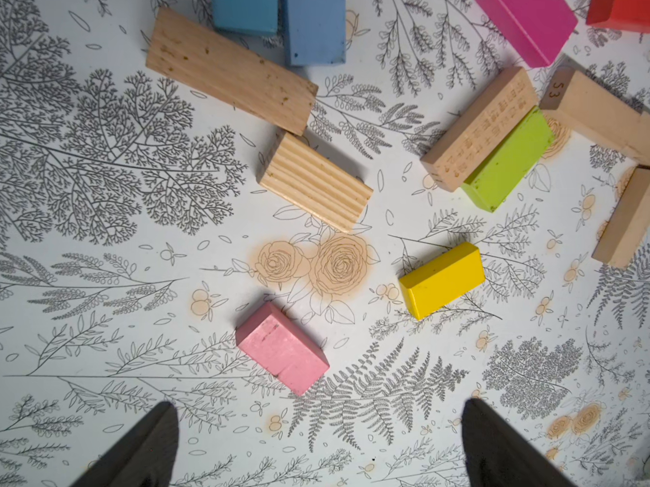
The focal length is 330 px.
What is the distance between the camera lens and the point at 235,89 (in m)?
0.148

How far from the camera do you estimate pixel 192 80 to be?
0.464ft

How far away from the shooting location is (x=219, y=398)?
0.222 metres

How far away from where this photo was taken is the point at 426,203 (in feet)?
0.722

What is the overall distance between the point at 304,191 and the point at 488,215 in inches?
5.63

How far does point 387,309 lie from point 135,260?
165 mm

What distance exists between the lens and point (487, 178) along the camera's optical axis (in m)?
0.210

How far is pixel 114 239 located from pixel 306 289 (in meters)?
0.112

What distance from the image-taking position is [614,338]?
1.129ft

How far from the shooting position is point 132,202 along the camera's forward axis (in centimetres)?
16.4

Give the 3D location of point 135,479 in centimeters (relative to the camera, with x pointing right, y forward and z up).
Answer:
(-4.3, 7.4, -5.0)

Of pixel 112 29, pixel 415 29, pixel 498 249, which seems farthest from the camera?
pixel 498 249

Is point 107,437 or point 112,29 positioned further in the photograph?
point 107,437

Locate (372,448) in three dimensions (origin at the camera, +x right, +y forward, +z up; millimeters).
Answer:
(40, 287, -162)

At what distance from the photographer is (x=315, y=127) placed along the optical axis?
18.0 cm

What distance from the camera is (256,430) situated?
0.241 metres

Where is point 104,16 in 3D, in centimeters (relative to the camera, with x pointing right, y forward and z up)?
(-9.5, 13.5, 9.2)

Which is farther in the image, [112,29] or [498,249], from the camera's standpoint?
[498,249]

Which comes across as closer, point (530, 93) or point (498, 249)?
point (530, 93)

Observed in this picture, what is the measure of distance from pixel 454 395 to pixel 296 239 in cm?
20.6

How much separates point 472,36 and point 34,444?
0.342 metres

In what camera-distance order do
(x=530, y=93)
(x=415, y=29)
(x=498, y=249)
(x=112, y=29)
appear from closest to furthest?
(x=112, y=29) → (x=415, y=29) → (x=530, y=93) → (x=498, y=249)

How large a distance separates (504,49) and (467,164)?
0.227 feet
